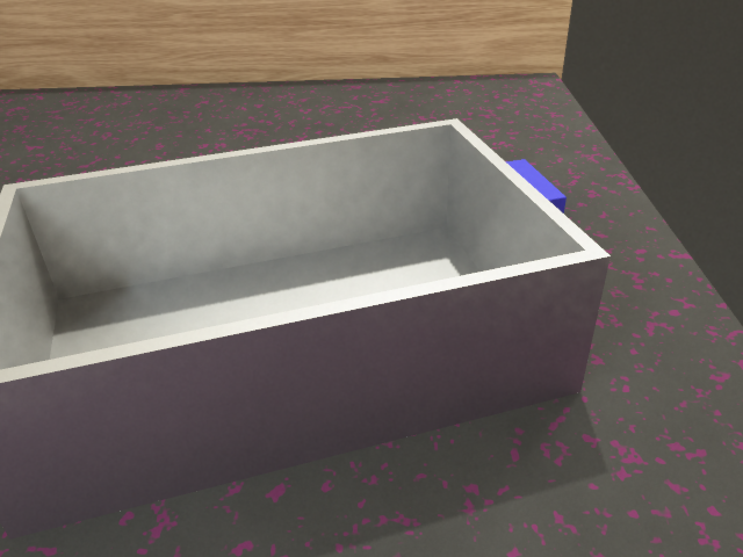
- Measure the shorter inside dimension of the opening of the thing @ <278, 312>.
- 16.8cm
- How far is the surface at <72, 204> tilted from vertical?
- 0 degrees
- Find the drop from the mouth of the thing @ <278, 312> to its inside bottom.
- 8.2cm
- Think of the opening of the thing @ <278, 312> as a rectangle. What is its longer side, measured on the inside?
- 27.5cm
